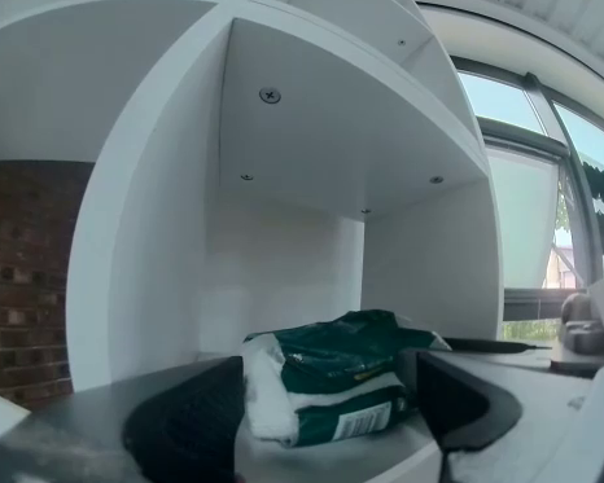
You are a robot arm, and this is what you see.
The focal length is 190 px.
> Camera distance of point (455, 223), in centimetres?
18.3 cm
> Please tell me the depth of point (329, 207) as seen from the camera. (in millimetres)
301 mm
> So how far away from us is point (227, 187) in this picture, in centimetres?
26.0 cm
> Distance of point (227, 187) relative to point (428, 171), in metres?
0.246 m
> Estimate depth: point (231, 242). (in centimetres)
27.0 cm
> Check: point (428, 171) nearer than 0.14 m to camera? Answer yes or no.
No
